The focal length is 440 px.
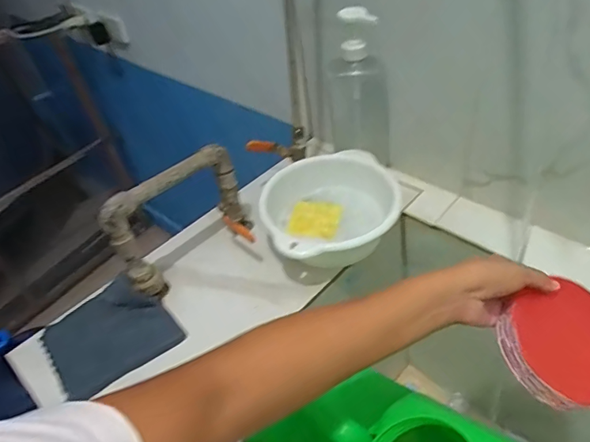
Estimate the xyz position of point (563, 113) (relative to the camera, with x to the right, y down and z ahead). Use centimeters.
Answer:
(33.3, -13.3, 53.2)

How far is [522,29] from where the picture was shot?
528 millimetres

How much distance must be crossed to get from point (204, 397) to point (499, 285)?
26.5cm

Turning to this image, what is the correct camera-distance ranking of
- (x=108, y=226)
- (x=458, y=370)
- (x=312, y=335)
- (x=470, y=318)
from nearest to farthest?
(x=312, y=335), (x=470, y=318), (x=108, y=226), (x=458, y=370)

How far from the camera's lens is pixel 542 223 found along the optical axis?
0.640 m

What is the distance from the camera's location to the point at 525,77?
0.548 metres

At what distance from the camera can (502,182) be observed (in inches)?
25.50

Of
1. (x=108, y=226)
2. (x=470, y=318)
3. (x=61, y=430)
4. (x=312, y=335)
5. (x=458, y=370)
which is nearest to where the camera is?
(x=61, y=430)

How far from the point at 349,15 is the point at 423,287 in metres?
0.421

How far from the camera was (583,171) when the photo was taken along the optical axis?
1.830ft

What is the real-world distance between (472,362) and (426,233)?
0.526 m

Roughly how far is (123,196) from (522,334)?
1.541ft

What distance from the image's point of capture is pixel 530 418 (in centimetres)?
81.5

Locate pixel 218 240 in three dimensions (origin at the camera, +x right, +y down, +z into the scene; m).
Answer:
(-0.123, 0.032, 0.718)

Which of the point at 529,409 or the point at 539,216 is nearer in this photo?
the point at 539,216

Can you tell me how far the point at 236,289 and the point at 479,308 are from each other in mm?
371

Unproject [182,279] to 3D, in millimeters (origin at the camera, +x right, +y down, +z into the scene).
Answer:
(-170, 89, 677)

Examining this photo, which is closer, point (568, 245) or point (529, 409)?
point (568, 245)

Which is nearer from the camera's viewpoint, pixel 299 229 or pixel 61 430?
pixel 61 430

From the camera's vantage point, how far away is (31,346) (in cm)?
61.8

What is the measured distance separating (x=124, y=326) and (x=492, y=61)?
614 mm

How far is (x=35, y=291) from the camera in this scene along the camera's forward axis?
176.8cm

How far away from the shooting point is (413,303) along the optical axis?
36.9 centimetres
